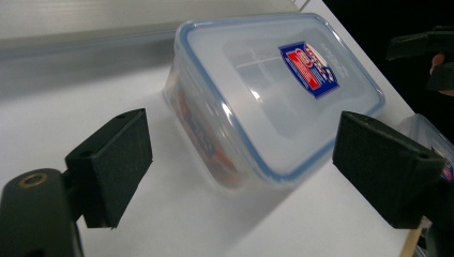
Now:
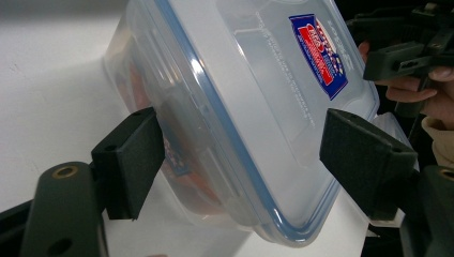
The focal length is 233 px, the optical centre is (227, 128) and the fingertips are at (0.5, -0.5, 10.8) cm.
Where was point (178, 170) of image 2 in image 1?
[209, 153]
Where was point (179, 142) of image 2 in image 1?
[207, 133]
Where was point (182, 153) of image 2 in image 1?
[210, 139]
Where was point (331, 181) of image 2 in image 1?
[319, 150]
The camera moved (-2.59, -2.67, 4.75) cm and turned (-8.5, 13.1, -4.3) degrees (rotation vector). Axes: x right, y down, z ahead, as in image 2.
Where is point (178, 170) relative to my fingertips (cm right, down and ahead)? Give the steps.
In image 1: (209, 153)
Lens distortion: small
Corrected for the turn = (209, 153) rotated by (8.5, -13.1, 4.3) degrees = (153, 115)
Disparity in y = 115 - 170 = -55 px
Pixels from centre = 115 - 128 = -13 px
Depth = (focal length * move down - pixels from centre * move ahead) / disparity = (233 * (-2.67) - (-13) * 4.75) / (-55) = (-622.11 - (-61.75)) / (-55) = -560.36 / (-55) = 10.2 cm
Right of the camera = (x - centre x) * depth / focal length = (178 - 227) * 10.2 / 233 = -2.1 cm
Down from the camera = (y - centre y) * depth / focal length = (170 - 128) * 10.2 / 233 = 1.8 cm
Offset = (right, down, depth) - fingertips = (-2.1, 1.8, 10.2) - (0.5, -0.5, 10.8) = (-2.6, 2.3, -0.6) cm
Is that point where the fingertips would close? no
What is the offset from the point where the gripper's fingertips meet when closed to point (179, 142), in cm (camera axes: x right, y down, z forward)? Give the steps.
In image 1: (207, 133)
Lens distortion: small
Corrected for the turn = (207, 133) rotated by (8.5, -13.1, 4.3) degrees = (152, 94)
Disparity in y = 94 - 142 = -48 px
Pixels from centre = 94 - 128 = -34 px
Depth = (focal length * move down - pixels from centre * move ahead) / disparity = (233 * (-2.67) - (-34) * 4.75) / (-48) = (-622.11 - (-161.5)) / (-48) = -460.61 / (-48) = 9.6 cm
Right of the camera = (x - centre x) * depth / focal length = (179 - 227) * 9.6 / 233 = -2.0 cm
Down from the camera = (y - centre y) * depth / focal length = (142 - 128) * 9.6 / 233 = 0.6 cm
Offset = (right, down, depth) - fingertips = (-2.0, 0.6, 9.6) - (0.5, -0.5, 10.8) = (-2.5, 1.1, -1.2) cm
Is that point where the fingertips would close? maybe
